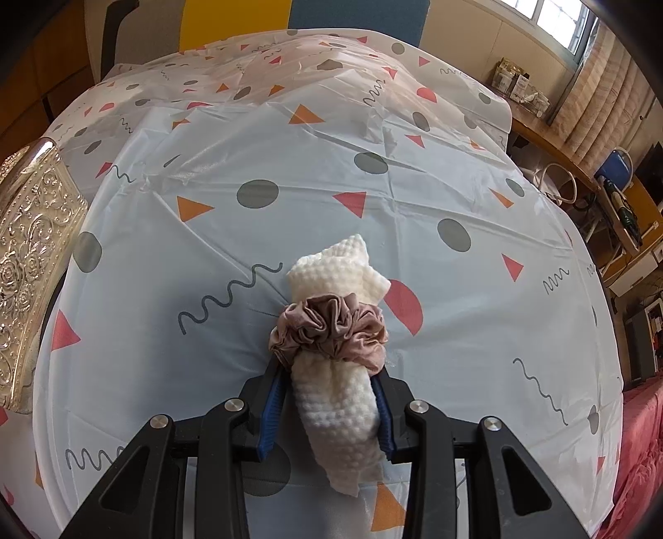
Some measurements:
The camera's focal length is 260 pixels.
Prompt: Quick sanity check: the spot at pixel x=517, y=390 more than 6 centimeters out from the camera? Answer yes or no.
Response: Yes.

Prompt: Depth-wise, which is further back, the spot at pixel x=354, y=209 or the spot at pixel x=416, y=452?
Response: The spot at pixel x=354, y=209.

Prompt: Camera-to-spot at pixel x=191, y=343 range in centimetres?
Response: 12.0 centimeters.

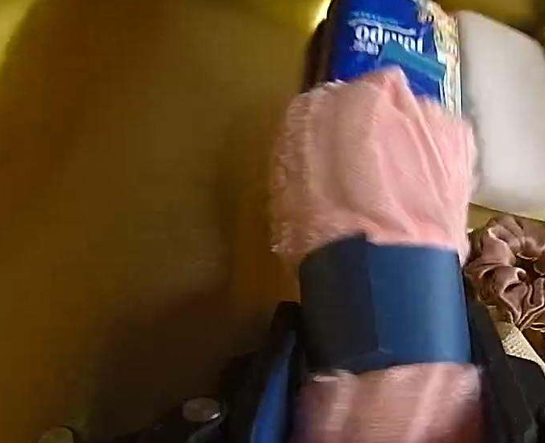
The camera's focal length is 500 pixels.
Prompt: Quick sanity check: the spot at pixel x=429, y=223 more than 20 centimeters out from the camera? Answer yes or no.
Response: No.

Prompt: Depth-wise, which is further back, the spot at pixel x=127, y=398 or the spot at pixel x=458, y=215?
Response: The spot at pixel x=127, y=398.

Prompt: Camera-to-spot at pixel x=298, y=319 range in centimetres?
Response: 11.0 centimeters.

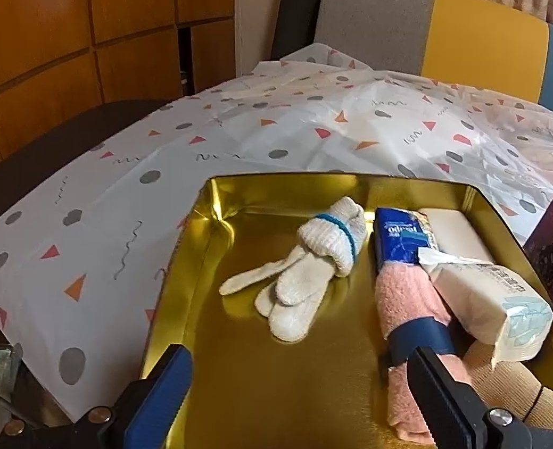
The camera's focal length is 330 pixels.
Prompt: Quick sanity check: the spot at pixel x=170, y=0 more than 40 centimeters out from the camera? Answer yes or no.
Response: Yes.

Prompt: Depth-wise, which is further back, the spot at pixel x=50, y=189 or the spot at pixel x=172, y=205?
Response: The spot at pixel x=50, y=189.

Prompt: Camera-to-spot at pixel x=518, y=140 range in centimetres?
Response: 61.0 centimeters.

